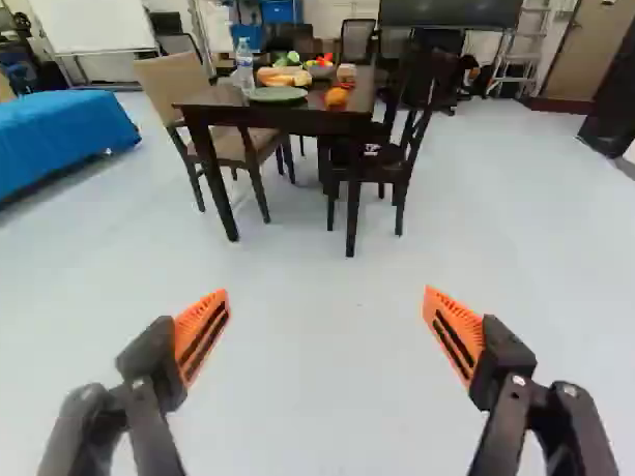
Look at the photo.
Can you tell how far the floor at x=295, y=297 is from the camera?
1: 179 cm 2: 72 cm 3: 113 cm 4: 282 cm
3
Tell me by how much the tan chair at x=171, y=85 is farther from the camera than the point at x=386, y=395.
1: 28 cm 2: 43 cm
2
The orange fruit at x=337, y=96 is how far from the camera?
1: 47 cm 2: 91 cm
2
